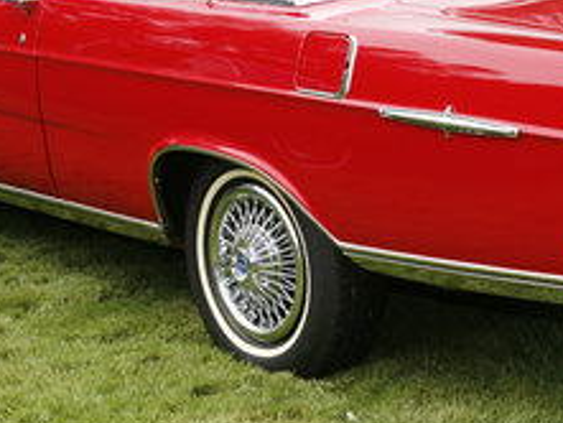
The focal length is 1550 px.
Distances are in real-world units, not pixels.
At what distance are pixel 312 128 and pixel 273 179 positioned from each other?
22cm

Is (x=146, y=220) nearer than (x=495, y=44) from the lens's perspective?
No

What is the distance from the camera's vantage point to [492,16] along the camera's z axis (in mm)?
3854

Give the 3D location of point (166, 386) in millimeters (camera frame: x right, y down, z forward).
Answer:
(-318, 487, 4410)

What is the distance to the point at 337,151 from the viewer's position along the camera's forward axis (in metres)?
3.92

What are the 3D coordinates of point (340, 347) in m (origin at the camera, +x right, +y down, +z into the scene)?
(0.16, 0.37, 4.27)

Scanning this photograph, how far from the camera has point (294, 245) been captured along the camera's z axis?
425 cm

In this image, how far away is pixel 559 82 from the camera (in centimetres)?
342

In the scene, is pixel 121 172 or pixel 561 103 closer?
pixel 561 103

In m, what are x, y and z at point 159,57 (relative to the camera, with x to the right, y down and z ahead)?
(-0.35, -0.45, 4.49)

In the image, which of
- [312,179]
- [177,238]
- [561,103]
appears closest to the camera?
[561,103]

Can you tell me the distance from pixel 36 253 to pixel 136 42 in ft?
5.12

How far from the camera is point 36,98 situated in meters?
5.01

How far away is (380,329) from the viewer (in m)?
4.73

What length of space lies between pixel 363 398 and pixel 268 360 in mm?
342

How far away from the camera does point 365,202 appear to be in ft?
12.7

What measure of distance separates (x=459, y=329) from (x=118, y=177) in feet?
3.76

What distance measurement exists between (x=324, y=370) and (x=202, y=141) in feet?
2.38

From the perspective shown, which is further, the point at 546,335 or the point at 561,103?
the point at 546,335

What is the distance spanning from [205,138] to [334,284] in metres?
0.58

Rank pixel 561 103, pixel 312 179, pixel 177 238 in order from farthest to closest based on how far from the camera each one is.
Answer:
pixel 177 238, pixel 312 179, pixel 561 103

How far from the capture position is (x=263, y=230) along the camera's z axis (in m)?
4.35

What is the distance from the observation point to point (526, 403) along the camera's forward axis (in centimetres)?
414
